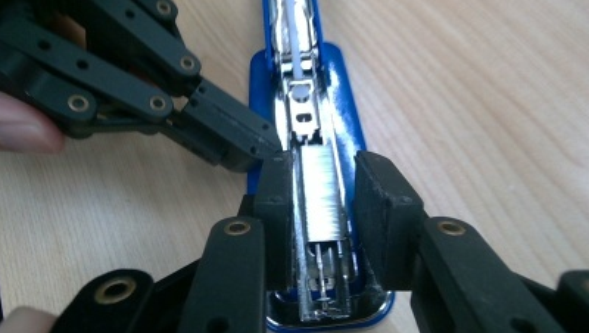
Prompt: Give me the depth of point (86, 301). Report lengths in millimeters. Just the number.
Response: 53

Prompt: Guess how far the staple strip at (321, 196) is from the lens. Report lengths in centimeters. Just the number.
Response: 9.9

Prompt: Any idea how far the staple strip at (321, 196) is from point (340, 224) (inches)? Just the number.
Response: 0.4

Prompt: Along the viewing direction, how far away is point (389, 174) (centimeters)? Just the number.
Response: 7.9

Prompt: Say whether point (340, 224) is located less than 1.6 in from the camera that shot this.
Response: no

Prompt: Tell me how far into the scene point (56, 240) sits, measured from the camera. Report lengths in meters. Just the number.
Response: 0.149

